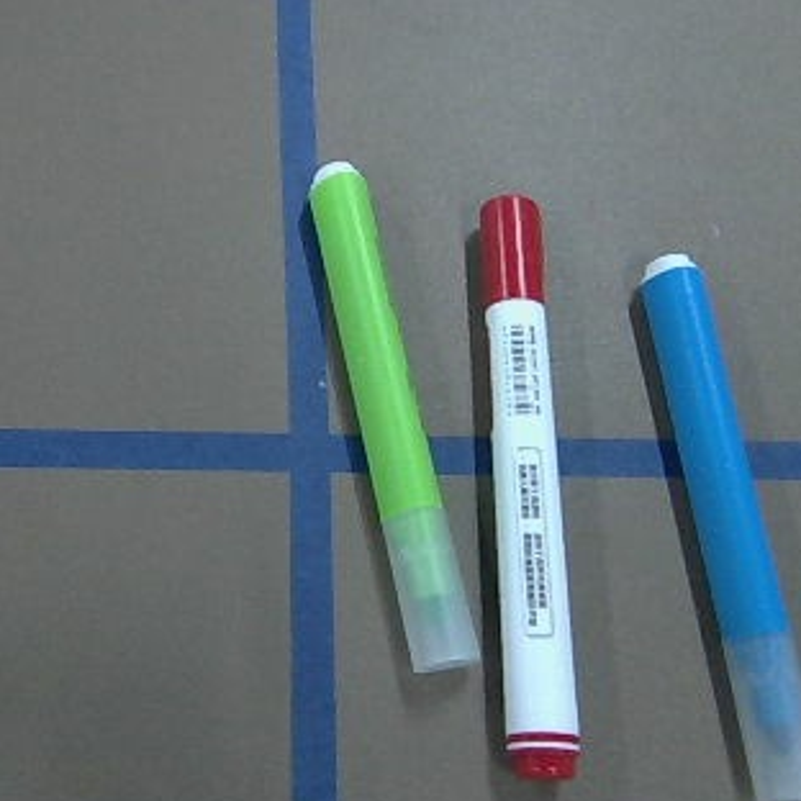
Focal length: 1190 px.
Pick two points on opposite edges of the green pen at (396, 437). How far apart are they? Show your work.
Actual size ≈ 13.1 cm
Edge pixels: (334, 162), (448, 668)
Apparent size = sqrt((448 - 334)^2 + (668 - 162)^2) = 519 px
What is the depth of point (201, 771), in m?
0.26
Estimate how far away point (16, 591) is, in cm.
27.7
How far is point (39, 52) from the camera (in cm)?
34.2
